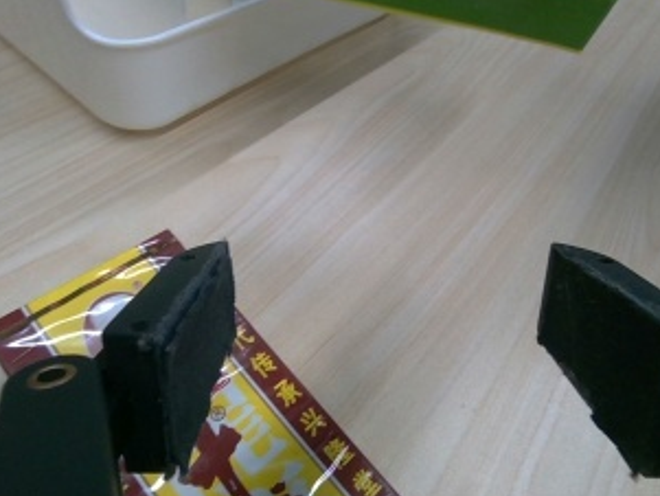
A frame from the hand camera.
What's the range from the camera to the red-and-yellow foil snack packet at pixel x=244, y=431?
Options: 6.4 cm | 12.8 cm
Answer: 12.8 cm
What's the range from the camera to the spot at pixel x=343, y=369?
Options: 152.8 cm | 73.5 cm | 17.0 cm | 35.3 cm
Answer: 17.0 cm
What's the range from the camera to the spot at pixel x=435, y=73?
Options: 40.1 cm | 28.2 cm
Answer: 28.2 cm
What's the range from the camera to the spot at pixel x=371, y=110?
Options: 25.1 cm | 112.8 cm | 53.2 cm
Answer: 25.1 cm
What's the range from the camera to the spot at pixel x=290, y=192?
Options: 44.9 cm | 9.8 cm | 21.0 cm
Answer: 21.0 cm
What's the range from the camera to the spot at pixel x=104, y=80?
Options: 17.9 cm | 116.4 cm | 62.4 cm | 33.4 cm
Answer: 17.9 cm
